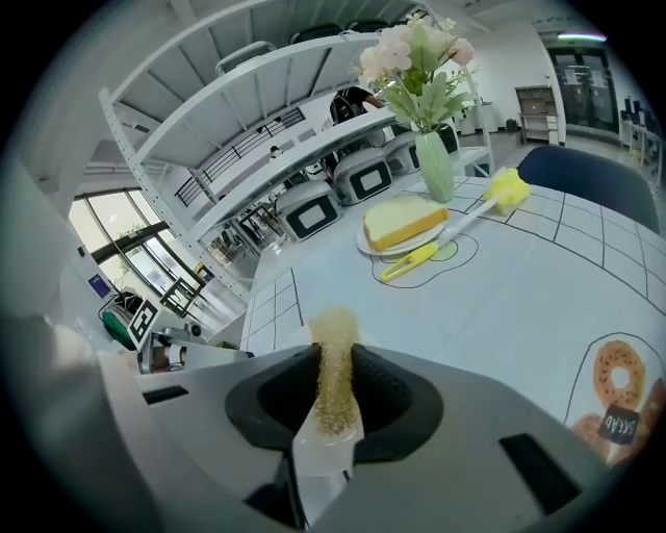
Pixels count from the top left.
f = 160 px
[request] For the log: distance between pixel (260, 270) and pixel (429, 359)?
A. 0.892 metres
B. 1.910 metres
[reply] A.
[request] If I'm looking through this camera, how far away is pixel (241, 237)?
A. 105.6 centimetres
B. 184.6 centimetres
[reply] A.
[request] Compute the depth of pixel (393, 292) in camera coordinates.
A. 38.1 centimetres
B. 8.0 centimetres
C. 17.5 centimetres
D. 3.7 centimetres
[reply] C.
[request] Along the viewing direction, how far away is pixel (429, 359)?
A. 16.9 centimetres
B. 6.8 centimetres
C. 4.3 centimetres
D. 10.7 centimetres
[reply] D.
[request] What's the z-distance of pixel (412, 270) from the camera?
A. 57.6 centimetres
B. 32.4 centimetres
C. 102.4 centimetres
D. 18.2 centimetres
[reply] D.
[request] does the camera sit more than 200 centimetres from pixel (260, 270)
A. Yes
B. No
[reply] B.
